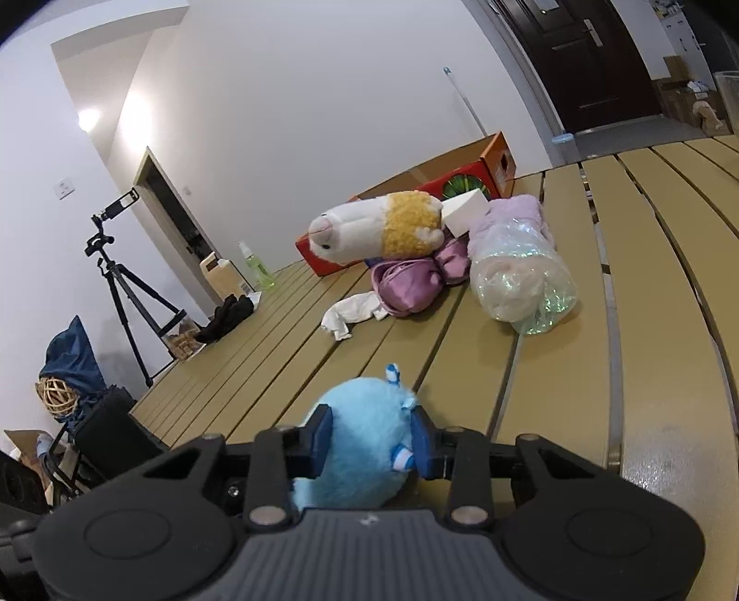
1. How much depth separates the crumpled white tissue located at (354, 315) from the spot at pixel (425, 95), in centimeters? Round it. Return JSON.
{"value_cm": 101}
2. In terms of depth, which comes first from the camera: the fluffy light-blue plush toy or the spot at pixel (146, 130)? Return JSON.
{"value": "fluffy light-blue plush toy"}
3. Where in the image can you see a tripod? Return JSON.
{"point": [136, 301]}
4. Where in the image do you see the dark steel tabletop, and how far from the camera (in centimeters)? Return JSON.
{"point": null, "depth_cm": null}
